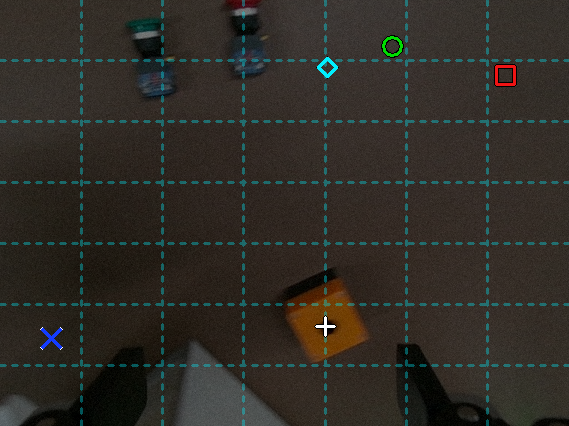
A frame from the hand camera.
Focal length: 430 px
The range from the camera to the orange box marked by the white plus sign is 53 cm.
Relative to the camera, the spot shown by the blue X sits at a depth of 56 cm.
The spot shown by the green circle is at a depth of 48 cm.
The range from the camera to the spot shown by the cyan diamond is 48 cm.
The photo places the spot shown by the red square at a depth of 49 cm.
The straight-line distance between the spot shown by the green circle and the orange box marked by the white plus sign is 34 cm.
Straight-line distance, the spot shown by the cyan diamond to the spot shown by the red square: 22 cm.
